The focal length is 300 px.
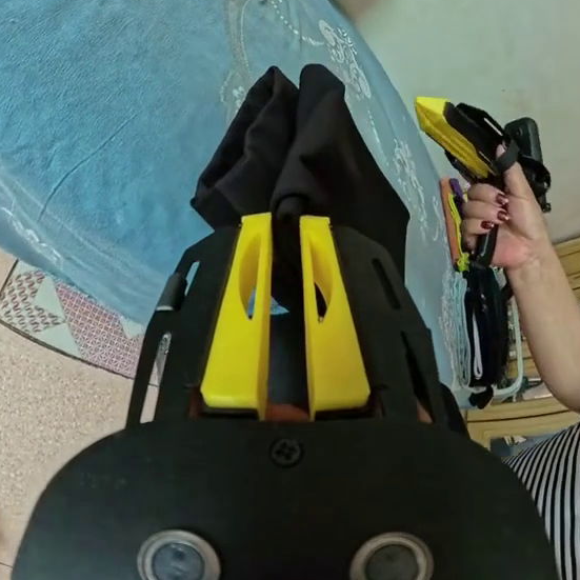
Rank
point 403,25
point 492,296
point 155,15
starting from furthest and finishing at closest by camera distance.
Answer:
point 492,296 → point 403,25 → point 155,15

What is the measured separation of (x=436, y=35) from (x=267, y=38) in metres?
1.092

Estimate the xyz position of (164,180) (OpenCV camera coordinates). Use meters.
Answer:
(-0.132, -0.110, 0.278)

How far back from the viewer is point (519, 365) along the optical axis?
78.97 inches

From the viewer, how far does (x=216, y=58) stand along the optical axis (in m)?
0.344

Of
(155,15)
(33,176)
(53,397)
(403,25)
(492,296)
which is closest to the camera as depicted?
(33,176)

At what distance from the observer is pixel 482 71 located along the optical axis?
1.032 m

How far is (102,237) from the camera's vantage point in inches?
10.13

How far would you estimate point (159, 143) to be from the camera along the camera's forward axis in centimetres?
27.3

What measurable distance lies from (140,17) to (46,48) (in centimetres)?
14.9

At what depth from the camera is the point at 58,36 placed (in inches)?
6.49

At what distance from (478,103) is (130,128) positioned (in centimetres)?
176.3

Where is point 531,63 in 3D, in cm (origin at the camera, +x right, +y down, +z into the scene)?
(123.8, -104.2, 88.4)

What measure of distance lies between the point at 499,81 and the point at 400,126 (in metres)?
0.699

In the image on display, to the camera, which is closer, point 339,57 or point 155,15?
point 155,15

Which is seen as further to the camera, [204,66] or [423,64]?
[423,64]

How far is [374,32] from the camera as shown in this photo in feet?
3.278

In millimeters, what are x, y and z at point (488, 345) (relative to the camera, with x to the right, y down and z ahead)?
(950, 307, 1257)

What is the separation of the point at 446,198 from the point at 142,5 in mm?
1780

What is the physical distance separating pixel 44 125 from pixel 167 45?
0.206 metres

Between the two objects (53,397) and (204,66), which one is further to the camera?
(53,397)

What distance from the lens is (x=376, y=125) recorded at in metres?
0.873

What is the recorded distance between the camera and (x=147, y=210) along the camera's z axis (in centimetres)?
27.2
